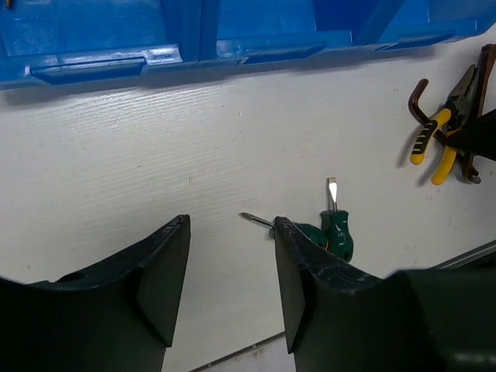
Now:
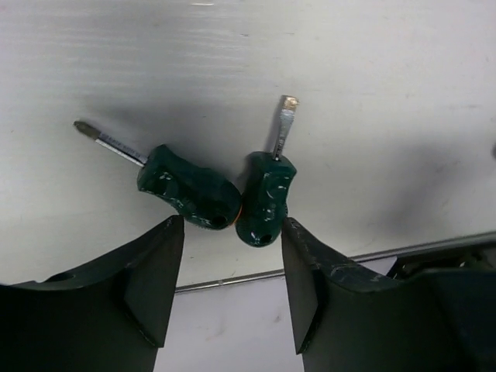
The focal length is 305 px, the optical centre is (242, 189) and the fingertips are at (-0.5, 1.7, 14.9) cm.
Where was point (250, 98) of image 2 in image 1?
[312, 183]
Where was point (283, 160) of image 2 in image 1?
[339, 210]
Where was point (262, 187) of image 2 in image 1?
[333, 225]
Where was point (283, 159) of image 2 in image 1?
[339, 210]
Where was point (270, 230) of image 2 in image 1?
[345, 249]
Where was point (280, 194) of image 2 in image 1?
[344, 226]
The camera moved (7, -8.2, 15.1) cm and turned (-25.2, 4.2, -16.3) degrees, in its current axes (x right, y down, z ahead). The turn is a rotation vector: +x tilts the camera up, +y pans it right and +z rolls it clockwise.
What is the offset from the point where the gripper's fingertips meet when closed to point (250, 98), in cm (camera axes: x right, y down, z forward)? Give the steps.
In image 1: (312, 183)
Lens distortion: small
Corrected for the turn = (312, 183) rotated by (25.2, -4.2, 16.3) degrees = (313, 61)
Shift in x = 313 - 250 = 63 px
Pixels from centre = 313 - 242 = 71 px
Depth = (focal length * move right - pixels from centre * move ahead) / shift = (305 * 7 - 71 * 15.1) / 63 = (2135 - 1072.1) / 63 = 1062.9 / 63 = 16.9 cm
Right of the camera = (x - centre x) * depth / focal length = (250 - 242) * 16.9 / 305 = 0.4 cm
Down from the camera = (y - centre y) * depth / focal length = (98 - 189) * 16.9 / 305 = -5.0 cm
From the fingertips = (right, down, depth) - fingertips = (0.4, -5.0, 16.9) - (-0.5, 1.7, 14.9) = (0.9, -6.7, 2.0) cm
Is that point where the fingertips would close? no
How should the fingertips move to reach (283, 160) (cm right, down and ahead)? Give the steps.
In image 1: (339, 210)
Lens distortion: small
Corrected for the turn = (339, 210) rotated by (25.2, -4.2, 16.3) degrees = (329, 98)
Shift in y = 98 - 160 = -62 px
Pixels from centre = 98 - 189 = -91 px
Depth = (focal length * move down - pixels from centre * move ahead) / shift = (305 * (-8.2) - (-91) * 15.1) / (-62) = (-2501 - (-1374.1)) / (-62) = -1126.9 / (-62) = 18.2 cm
Right of the camera = (x - centre x) * depth / focal length = (283 - 242) * 18.2 / 305 = 2.4 cm
Down from the camera = (y - centre y) * depth / focal length = (160 - 189) * 18.2 / 305 = -1.7 cm
From the fingertips = (right, down, depth) - fingertips = (2.4, -1.7, 18.2) - (-0.5, 1.7, 14.9) = (2.9, -3.4, 3.3) cm
Is that point where the fingertips would close? no
